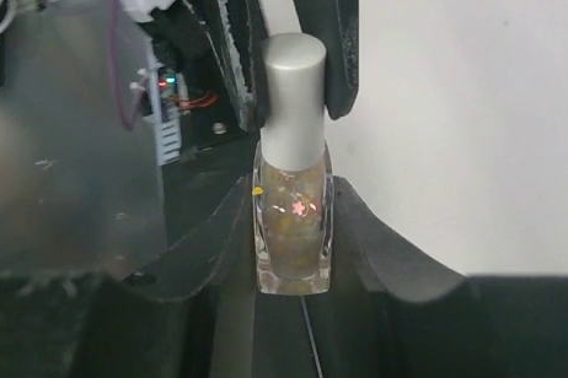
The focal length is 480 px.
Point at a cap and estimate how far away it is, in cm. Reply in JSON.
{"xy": [295, 84], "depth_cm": 10.7}
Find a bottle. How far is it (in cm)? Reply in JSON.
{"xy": [295, 243], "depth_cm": 12.4}
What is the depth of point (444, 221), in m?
0.463
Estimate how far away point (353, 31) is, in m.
0.102
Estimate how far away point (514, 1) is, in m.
0.572
